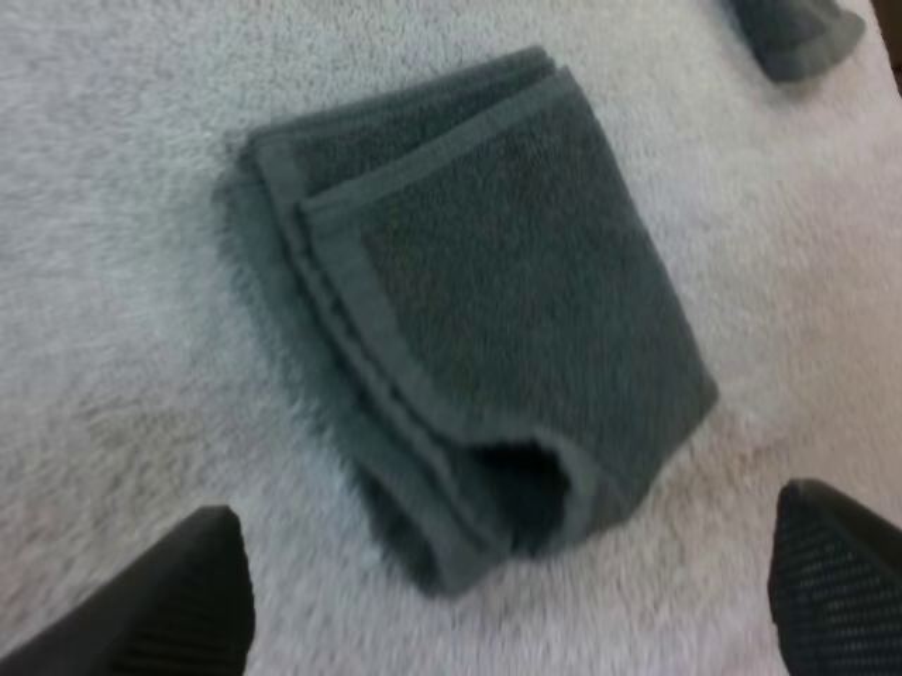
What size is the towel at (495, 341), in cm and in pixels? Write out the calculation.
Actual span ≈ 17.1 cm
Edge pixels: (390, 96), (581, 540)
Apparent span = √((581 - 390)² + (540 - 96)²) = 483 px
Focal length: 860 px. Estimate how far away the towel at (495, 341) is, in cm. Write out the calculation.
Depth = focal length · actual span / apparent span = 860 · 17.1 / 483 = 30.4 cm
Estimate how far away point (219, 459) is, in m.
0.24
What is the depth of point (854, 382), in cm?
44.7
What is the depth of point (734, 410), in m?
0.38
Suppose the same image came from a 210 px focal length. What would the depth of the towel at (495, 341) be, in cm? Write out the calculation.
Depth = focal length · actual span / apparent span = 210 · 17.1 / 483 = 7.4 cm
